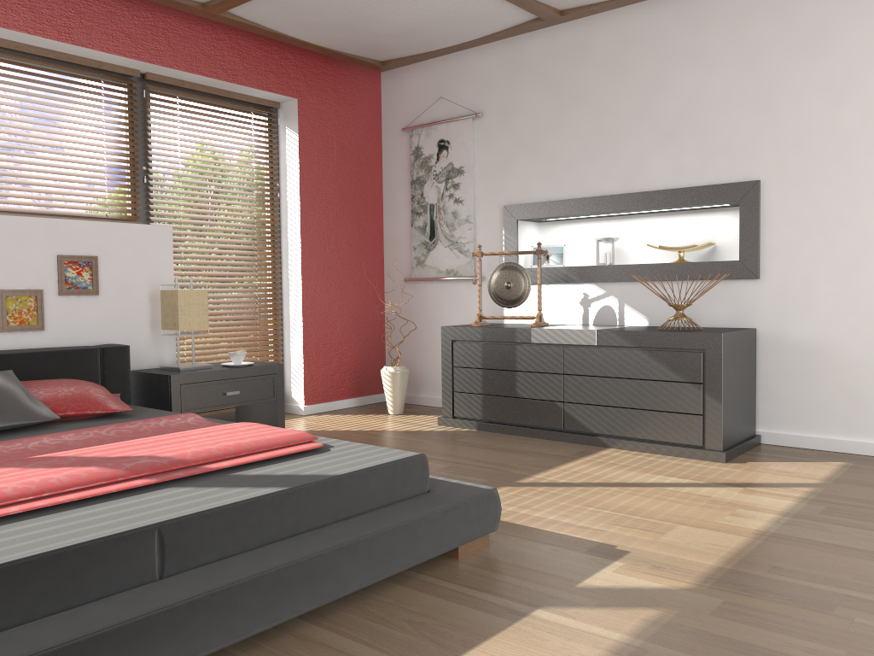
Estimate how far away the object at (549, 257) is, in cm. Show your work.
Edges: (531, 257), (564, 257)
True size ~ 21.0 cm
Apparent size = 564 - 531 = 33 px
Focal length ~ 760 px
Distance from the camera = focal length * true size / apparent size = 760 * 21.0 / 33 = 483.6 cm
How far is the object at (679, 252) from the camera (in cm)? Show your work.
Edges: (649, 247), (715, 244)
True size ~ 37.7 cm
Apparent size = sqrt((715 - 649)**2 + (247 - 244)**2) = 66 px
Distance from the camera = focal length * true size / apparent size = 760 * 37.7 / 66 = 434.1 cm
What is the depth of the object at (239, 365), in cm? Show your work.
Edges: (220, 364), (254, 363)
True size ~ 18.6 cm
Apparent size = sqrt((254 - 220)**2 + (364 - 363)**2) = 34 px
Distance from the camera = focal length * true size / apparent size = 760 * 18.6 / 34 = 415.8 cm
